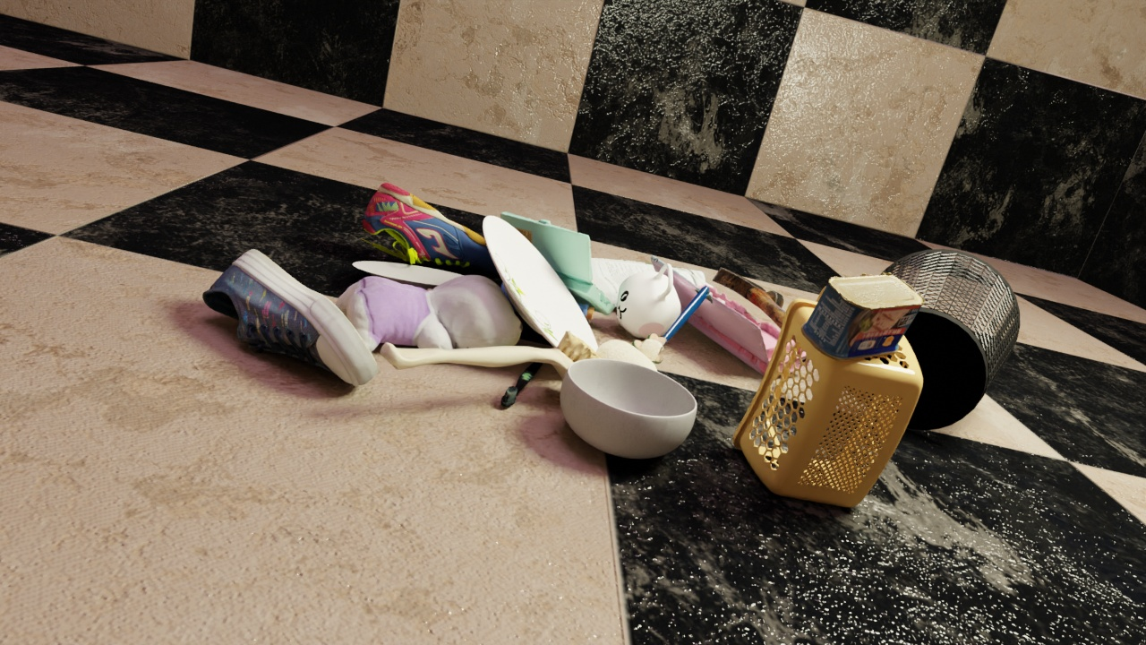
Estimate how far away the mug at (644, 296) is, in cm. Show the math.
Edges: (645, 270), (645, 338)
Physical size: about 9.4 cm
Apparent size = 338 - 270 = 68 px
Focal length: about 820 px
Distance = focal length * physical size / apparent size = 820 * 9.4 / 68 = 113.4 cm
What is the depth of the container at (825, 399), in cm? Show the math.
Edges: (905, 340), (835, 505)
Physical size: about 18.4 cm
Apparent size = sqrt((905 - 835)^2 + (505 - 340)^2) = 179 px
Distance = focal length * physical size / apparent size = 820 * 18.4 / 179 = 84.3 cm
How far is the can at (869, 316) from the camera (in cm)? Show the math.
Edges: (809, 316), (916, 316)
Physical size: about 9.6 cm
Apparent size = 916 - 809 = 107 px
Distance = focal length * physical size / apparent size = 820 * 9.6 / 107 = 73.6 cm
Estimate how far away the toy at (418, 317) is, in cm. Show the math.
Edges: (345, 313), (514, 311)
Physical size: about 19.4 cm
Apparent size = sqrt((514 - 345)^2 + (313 - 311)^2) = 169 px
Distance = focal length * physical size / apparent size = 820 * 19.4 / 169 = 94.1 cm
